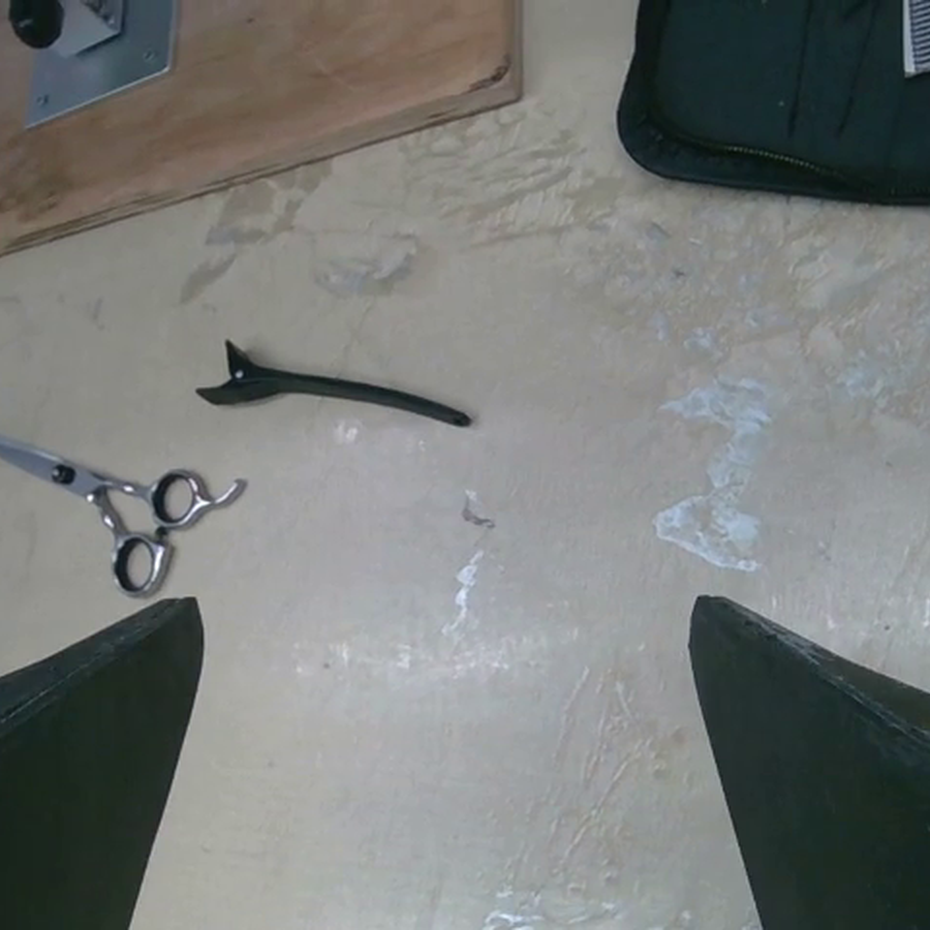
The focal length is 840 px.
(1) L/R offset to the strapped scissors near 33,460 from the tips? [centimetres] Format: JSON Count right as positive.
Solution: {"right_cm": -19.2}
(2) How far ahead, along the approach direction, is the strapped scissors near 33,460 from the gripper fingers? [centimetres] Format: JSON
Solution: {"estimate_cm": 19.1}
